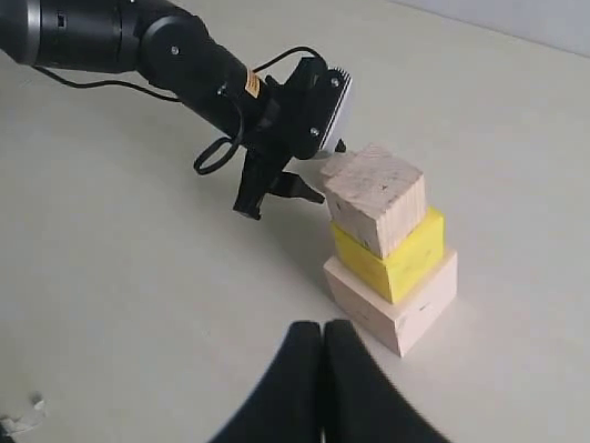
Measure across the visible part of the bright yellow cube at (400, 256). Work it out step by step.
Actual size ≈ 7.9 cm
Edges: (346, 265), (444, 250)
Size in pixels = √((444 − 346)² + (265 − 250)²) = 99 px
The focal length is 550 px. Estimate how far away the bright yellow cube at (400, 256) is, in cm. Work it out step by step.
Depth = focal length × actual size / size in pixels = 550 × 7.9 / 99 = 43.9 cm
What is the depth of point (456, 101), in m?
0.661
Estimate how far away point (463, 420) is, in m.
0.453
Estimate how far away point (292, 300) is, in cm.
55.0
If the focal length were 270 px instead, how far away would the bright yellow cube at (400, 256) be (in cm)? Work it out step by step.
Depth = focal length × actual size / size in pixels = 270 × 7.9 / 99 = 21.5 cm
